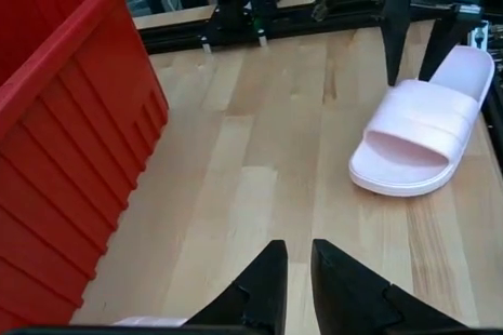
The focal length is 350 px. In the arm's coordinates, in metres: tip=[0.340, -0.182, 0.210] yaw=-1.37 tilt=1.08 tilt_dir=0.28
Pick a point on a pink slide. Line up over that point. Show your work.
Pink slide: at (417, 134)
Spot straight below the gripper: below the image
Gap right in the image ≈ 0.127 m
Gap up in the image ≈ 0.219 m
Image right, in the arm's axes = (cos(yaw), sin(yaw)) = (cos(-1.37), sin(-1.37)) = (0.199, -0.980)
Image up, in the arm's axes = (-sin(yaw), cos(yaw)) = (0.980, 0.199)
Move = gap right × image right + gap up × image up = 0.127 × (0.199, -0.980) + 0.219 × (0.980, 0.199) = (0.240, -0.081) m
New position = tip + move = (0.340, -0.182) + (0.240, -0.081) = (0.580, -0.263) m
Length of the move = √(0.240² + (-0.081)²) = 0.253 m
Lined up before the move (within 0.02 m)? 0.253 ≥ 0.02, so no
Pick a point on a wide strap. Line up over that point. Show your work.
Wide strap: at (425, 114)
Spot straight below the gripper: below the image
Gap right in the image ≈ 0.140 m
Gap up in the image ≈ 0.238 m
Image right, in the arm's axes = (cos(yaw), sin(yaw)) = (cos(-1.37), sin(-1.37)) = (0.199, -0.980)
Image up, in the arm's axes = (-sin(yaw), cos(yaw)) = (0.980, 0.199)
Move = gap right × image right + gap up × image up = 0.140 × (0.199, -0.980) + 0.238 × (0.980, 0.199) = (0.261, -0.090) m
New position = tip + move = (0.340, -0.182) + (0.261, -0.090) = (0.601, -0.272) m
Length of the move = √(0.261² + (-0.090)²) = 0.276 m
Lined up before the move (within 0.02 m)? 0.276 ≥ 0.02, so no
